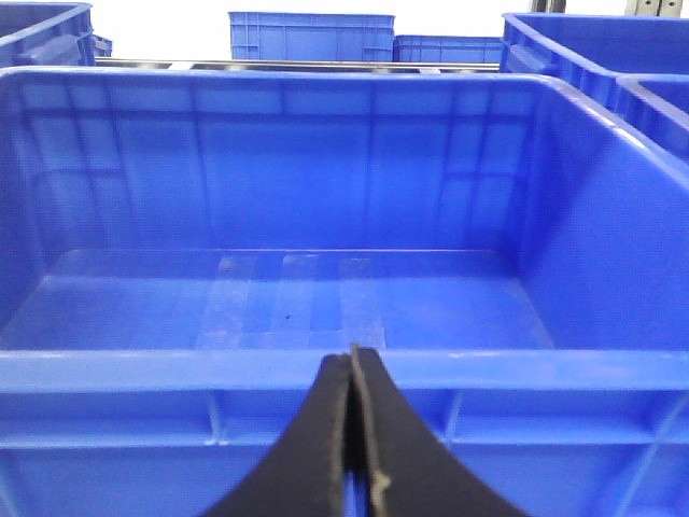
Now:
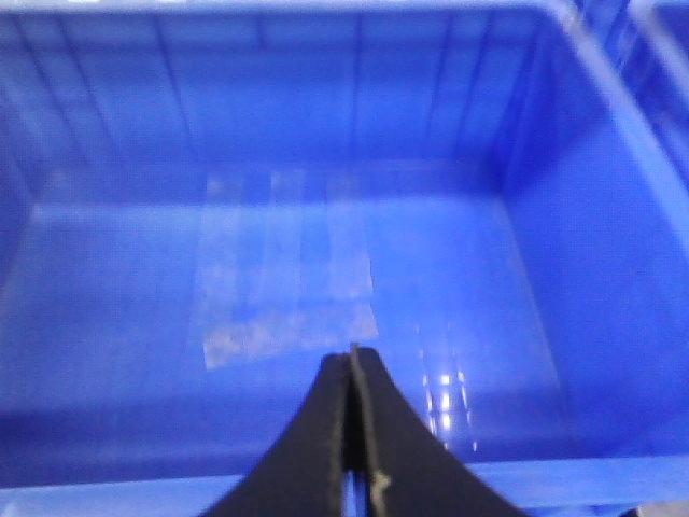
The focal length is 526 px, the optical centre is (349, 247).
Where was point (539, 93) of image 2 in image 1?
[543, 156]
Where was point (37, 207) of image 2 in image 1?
[48, 277]
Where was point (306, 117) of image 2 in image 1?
[321, 189]
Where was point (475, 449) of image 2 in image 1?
hidden
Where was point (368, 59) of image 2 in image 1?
[381, 132]
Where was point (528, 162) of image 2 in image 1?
[540, 224]
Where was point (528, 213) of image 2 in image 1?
[546, 273]
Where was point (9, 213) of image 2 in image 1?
[18, 273]
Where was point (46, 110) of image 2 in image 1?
[77, 174]
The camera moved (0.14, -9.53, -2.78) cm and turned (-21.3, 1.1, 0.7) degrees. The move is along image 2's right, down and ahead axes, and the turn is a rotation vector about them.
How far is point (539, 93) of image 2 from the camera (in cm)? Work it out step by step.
Match in image 1: (543, 156)
Lens distortion: small
With the camera's turn undone = (543, 156) rotated by (21.3, -1.1, -0.7) degrees = (557, -72)
Disparity in y = -72 − 93 = -165 px
Pixels from centre = -72 − 247 = -319 px
Depth = (focal length × move down − pixels from centre × move ahead) ÷ disparity = (526 × (-9.53) − (-319) × (-2.78)) ÷ (-165) = (-5012.78 − 886.82) ÷ (-165) = -5899.6 ÷ (-165) = 35.8 cm
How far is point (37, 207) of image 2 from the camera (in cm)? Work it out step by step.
Match in image 1: (48, 277)
Lens distortion: small
With the camera's turn undone = (48, 277) rotated by (21.3, -1.1, -0.7) degrees = (18, 79)
Disparity in y = 79 − 207 = -128 px
Pixels from centre = 79 − 247 = -168 px
Depth = (focal length × move down − pixels from centre × move ahead) ÷ disparity = (526 × (-9.53) − (-168) × (-2.78)) ÷ (-128) = (-5012.78 − 467.04) ÷ (-128) = -5479.82 ÷ (-128) = 42.8 cm
